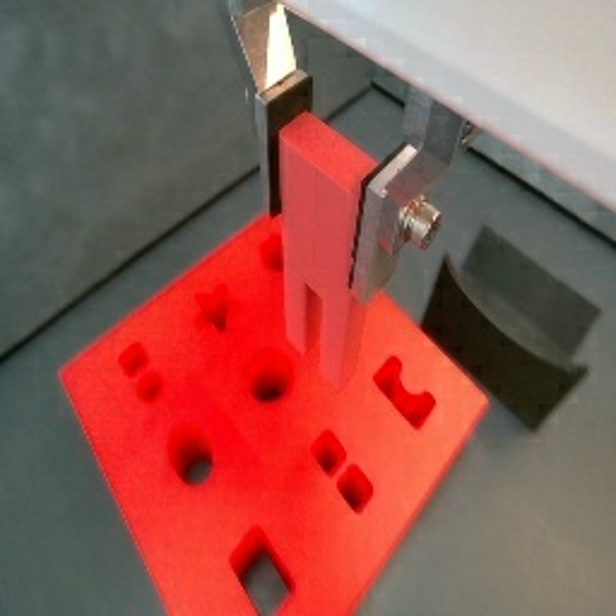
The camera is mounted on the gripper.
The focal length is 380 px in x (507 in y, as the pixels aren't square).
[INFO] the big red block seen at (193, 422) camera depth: 26 centimeters
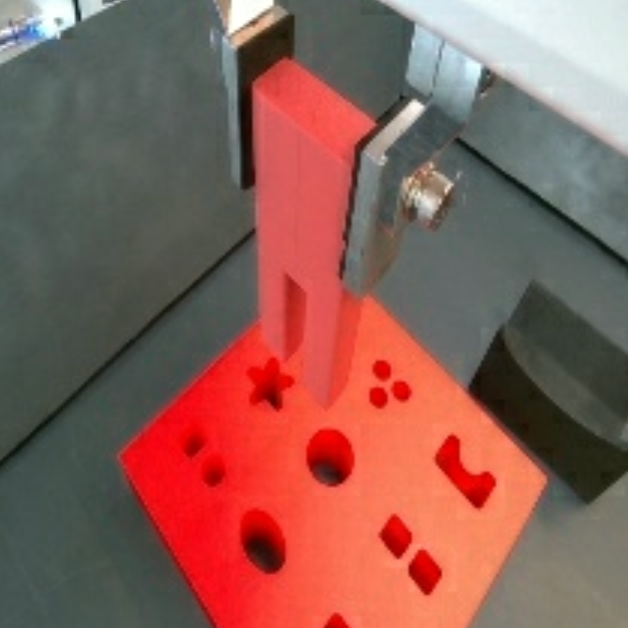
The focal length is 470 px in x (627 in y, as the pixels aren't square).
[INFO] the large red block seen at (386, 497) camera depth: 34 centimeters
